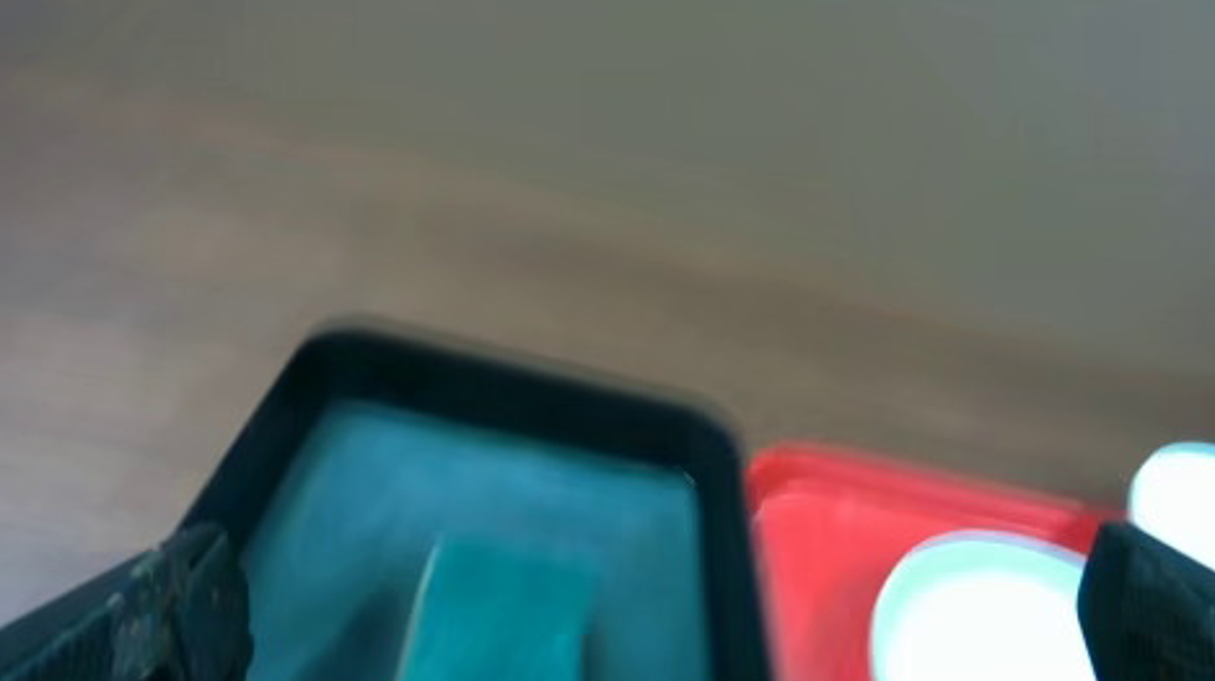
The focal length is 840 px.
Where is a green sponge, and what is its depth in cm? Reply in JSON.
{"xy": [498, 620], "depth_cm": 25.8}
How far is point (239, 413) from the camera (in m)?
0.344
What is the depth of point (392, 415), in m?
0.361
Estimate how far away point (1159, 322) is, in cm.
66.9
